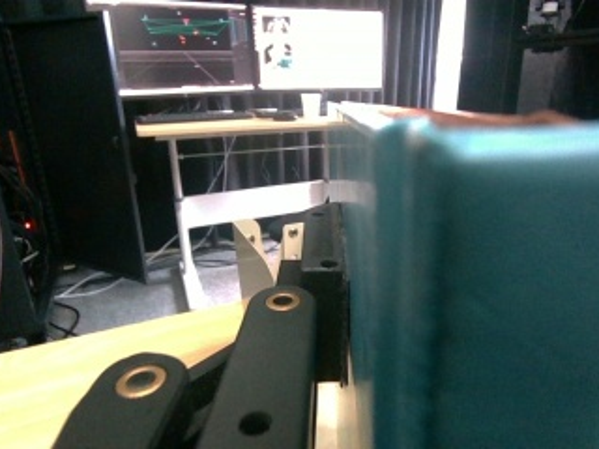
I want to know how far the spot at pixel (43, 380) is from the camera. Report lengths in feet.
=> 1.4
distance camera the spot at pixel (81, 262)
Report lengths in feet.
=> 6.2
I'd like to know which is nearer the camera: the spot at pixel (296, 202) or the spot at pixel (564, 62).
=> spot at pixel (564, 62)
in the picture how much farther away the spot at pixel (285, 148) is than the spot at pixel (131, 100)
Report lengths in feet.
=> 1.8
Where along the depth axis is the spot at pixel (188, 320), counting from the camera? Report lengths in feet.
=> 1.7
